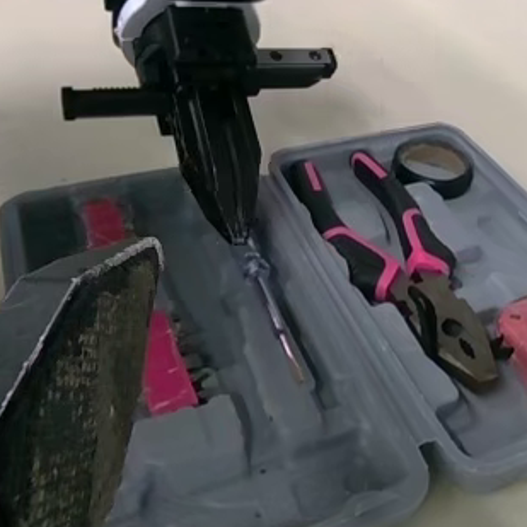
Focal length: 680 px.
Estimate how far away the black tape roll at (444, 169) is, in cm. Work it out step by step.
Real span ≈ 4.3 cm
Edge pixels: (396, 150), (472, 180)
Apparent span = √((472 − 396)² + (180 − 150)²) = 82 px
Depth = focal length × real span / apparent span = 680 × 4.3 / 82 = 35.7 cm
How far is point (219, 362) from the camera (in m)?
0.257
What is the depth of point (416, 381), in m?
0.253
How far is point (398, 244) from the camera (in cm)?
31.9
